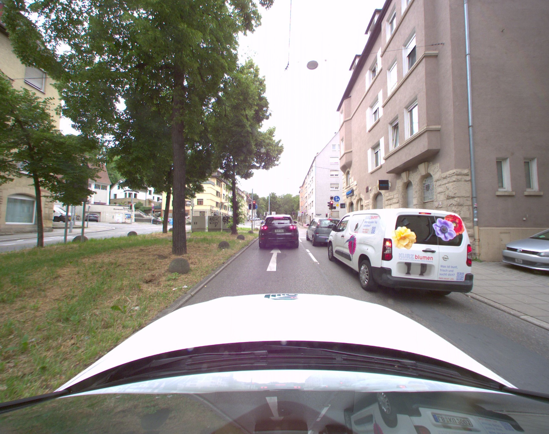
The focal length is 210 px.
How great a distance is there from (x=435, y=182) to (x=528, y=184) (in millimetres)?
2958

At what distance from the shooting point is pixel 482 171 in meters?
7.80

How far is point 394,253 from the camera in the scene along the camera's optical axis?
3879 millimetres

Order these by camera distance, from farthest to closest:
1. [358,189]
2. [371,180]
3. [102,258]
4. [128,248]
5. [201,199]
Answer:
1. [201,199]
2. [358,189]
3. [371,180]
4. [128,248]
5. [102,258]

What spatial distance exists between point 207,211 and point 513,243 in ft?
163

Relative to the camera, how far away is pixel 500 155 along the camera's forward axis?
7.78 metres

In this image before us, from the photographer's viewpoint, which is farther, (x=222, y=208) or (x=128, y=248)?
(x=222, y=208)

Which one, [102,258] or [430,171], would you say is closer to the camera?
[102,258]

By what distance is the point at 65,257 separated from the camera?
564cm

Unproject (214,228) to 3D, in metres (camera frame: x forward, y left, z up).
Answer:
(17.25, 5.40, -1.09)

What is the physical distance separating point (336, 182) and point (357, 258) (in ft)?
125

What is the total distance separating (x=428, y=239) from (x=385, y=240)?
834mm

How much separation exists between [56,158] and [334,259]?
997 cm

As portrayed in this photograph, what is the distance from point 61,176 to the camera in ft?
22.2

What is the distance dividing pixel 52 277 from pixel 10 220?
17.3 metres

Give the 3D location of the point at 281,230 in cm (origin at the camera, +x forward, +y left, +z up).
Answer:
(965, -13, -70)

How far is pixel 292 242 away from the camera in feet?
32.4

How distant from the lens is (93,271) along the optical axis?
4.78 metres

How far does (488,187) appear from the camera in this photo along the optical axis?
306 inches

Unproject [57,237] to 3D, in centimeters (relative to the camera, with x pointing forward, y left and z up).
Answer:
(1424, 1535, -148)

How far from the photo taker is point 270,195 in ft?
222

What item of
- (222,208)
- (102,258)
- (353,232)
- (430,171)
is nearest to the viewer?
(353,232)

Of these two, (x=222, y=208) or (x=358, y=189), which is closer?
(x=358, y=189)
